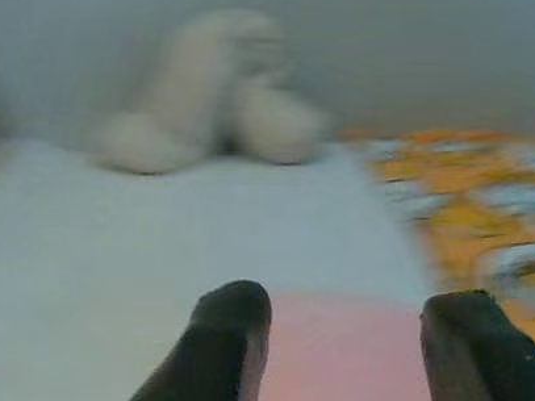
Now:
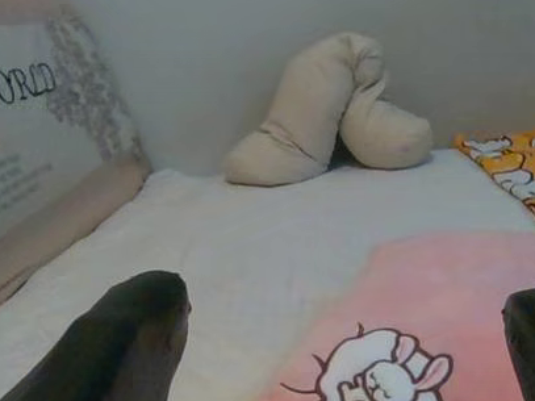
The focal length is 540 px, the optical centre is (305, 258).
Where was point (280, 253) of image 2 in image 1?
[143, 269]
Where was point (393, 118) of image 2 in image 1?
[284, 111]
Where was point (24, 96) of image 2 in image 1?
out of view
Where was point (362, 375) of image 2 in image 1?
out of view
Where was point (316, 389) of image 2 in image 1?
out of view
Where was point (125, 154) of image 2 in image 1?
out of view
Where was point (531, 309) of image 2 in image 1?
on the gripper
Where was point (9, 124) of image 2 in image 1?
out of view
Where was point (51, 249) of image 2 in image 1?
out of view
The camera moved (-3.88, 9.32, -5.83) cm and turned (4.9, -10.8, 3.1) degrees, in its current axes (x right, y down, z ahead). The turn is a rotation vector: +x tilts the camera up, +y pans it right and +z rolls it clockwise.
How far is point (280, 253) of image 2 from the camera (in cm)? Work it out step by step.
In image 1: (143, 269)
Lens distortion: small
Corrected for the turn = (143, 269) rotated by (-4.9, 10.8, -3.1) degrees = (251, 320)
Shift in y = 320 - 253 = 67 px
Pixels from centre = 320 - 258 = 62 px
Depth = (focal length * move down - pixels from centre * move ahead) / shift = (540 * 9.32 - 62 * (-5.83)) / 67 = (5032.8 - (-361.46)) / 67 = 5394.26 / 67 = 80.5 cm
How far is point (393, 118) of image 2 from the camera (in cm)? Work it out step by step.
In image 1: (284, 111)
Lens distortion: small
Corrected for the turn = (284, 111) rotated by (-4.9, 10.8, -3.1) degrees = (379, 157)
Shift in y = 157 - 118 = 39 px
Pixels from centre = 157 - 258 = -101 px
Depth = (focal length * move down - pixels from centre * move ahead) / shift = (540 * 9.32 - (-101) * (-5.83)) / 39 = (5032.8 - 588.83) / 39 = 4443.97 / 39 = 113.9 cm
